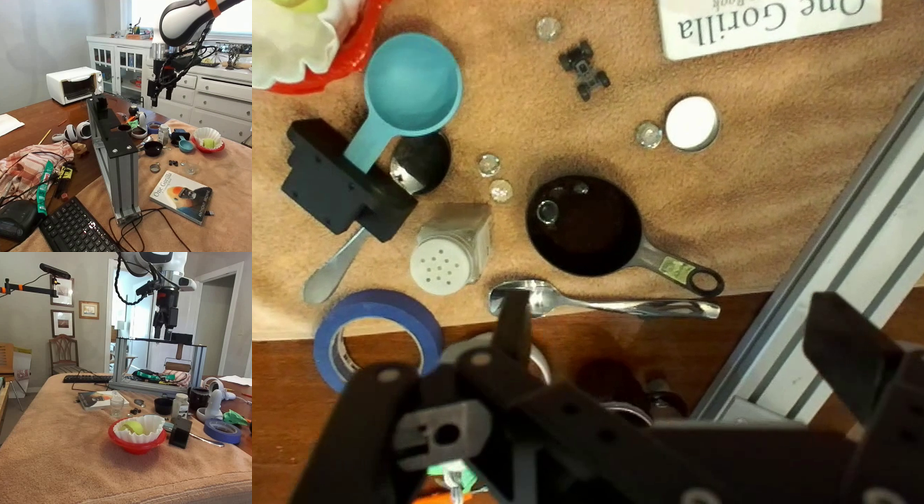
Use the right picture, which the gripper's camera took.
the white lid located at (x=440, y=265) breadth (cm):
4.0
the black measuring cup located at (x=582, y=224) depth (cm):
43.6
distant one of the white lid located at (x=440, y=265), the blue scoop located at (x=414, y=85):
blue scoop
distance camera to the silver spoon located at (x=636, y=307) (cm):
46.7
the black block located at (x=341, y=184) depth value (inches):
14.8
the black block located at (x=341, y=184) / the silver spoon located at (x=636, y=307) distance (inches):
10.4
